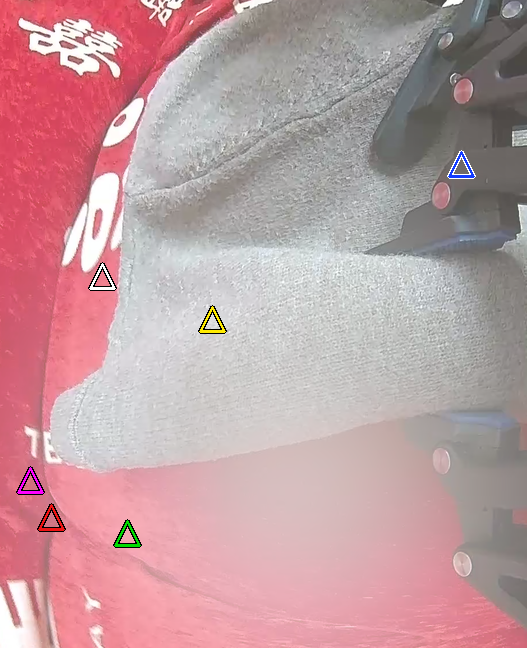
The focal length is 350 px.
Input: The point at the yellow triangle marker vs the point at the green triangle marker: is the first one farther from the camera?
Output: Nope.
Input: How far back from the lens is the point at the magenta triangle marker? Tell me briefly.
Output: I'd estimate 306mm.
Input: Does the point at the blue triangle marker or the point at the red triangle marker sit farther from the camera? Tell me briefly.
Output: Farther: the point at the red triangle marker
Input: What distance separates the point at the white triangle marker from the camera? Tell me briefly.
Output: The depth is 341mm.
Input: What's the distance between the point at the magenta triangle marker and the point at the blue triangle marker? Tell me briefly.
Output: Looks like 444mm.
